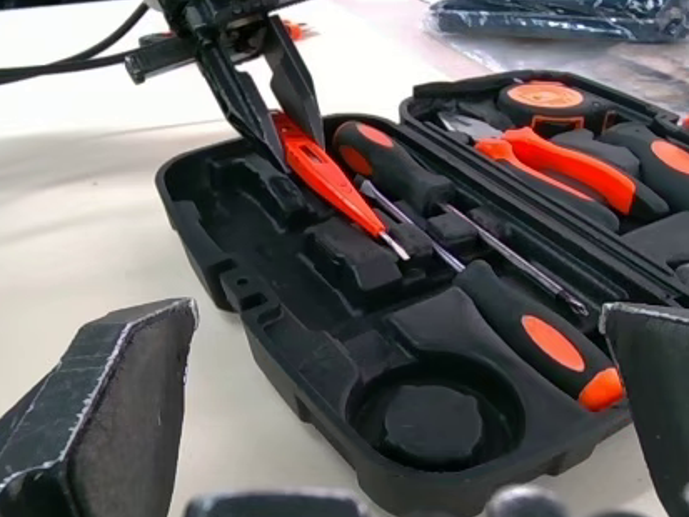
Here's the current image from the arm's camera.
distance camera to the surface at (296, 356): 22.8 centimeters
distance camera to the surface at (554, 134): 39.0 centimeters
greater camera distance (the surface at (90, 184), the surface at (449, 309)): the surface at (90, 184)
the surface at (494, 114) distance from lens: 40.5 centimeters
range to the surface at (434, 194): 31.6 centimeters
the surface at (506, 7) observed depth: 58.2 centimeters
